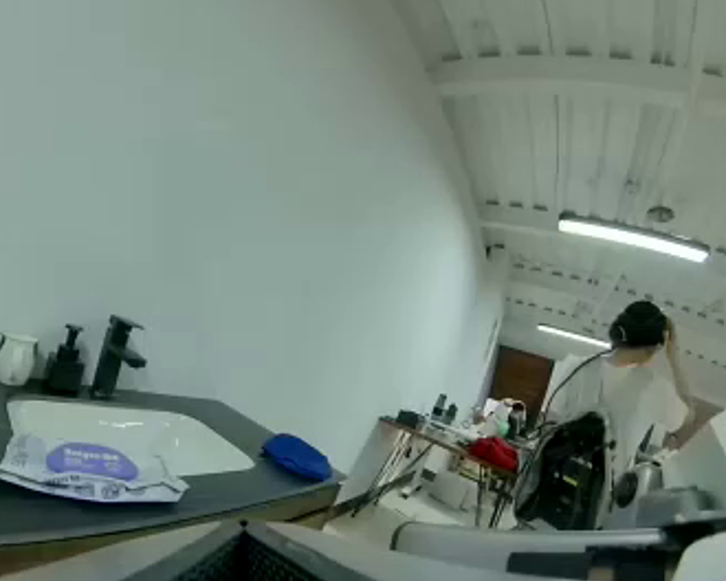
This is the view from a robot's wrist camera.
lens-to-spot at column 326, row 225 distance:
1154 mm
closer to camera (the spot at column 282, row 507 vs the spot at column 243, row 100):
the spot at column 282, row 507
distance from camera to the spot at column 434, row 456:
3279 mm
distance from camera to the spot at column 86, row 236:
504 mm
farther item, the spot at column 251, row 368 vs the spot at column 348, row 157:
the spot at column 348, row 157
